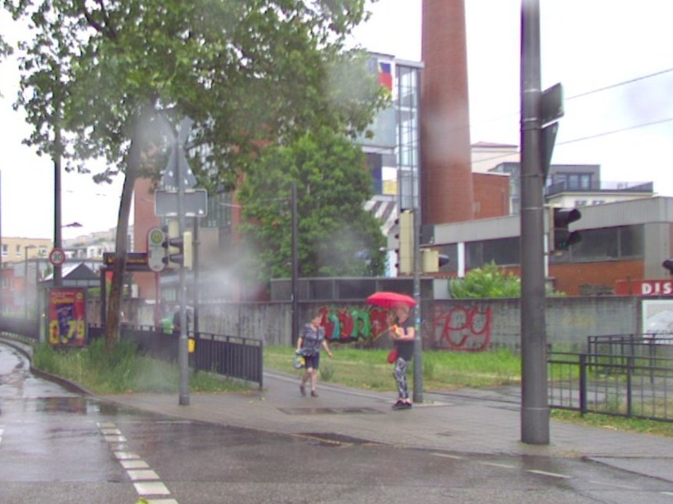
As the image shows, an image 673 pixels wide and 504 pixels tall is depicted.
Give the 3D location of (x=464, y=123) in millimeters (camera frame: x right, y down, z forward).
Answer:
(8455, -8523, 60368)

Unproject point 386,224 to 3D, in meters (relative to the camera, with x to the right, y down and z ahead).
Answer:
(2.98, -1.70, 55.13)

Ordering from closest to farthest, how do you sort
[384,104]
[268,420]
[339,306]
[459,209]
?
[268,420], [384,104], [339,306], [459,209]

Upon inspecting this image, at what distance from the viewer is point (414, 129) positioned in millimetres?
57623

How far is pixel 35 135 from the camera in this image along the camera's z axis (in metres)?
18.7

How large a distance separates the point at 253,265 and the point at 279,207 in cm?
370

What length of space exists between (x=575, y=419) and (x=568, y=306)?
12920 millimetres

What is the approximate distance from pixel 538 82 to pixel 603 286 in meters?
18.3

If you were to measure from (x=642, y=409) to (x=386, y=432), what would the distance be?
428cm

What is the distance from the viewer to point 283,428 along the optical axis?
1154 centimetres

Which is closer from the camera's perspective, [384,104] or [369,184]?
[384,104]

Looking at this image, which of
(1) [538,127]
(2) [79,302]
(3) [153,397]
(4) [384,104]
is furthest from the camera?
(2) [79,302]

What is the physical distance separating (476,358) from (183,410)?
13.8m

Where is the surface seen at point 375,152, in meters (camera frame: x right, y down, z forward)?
(2.28, -6.18, 55.21)

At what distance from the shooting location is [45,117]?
60.9ft

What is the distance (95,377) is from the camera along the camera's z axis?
705 inches

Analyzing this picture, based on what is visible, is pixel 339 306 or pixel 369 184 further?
pixel 369 184

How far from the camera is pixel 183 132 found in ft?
47.3

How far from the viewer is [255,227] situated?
59.6m

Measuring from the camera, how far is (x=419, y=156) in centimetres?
6087

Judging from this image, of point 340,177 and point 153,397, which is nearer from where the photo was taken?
point 153,397

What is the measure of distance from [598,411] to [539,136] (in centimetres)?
537

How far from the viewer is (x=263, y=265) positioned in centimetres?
4980
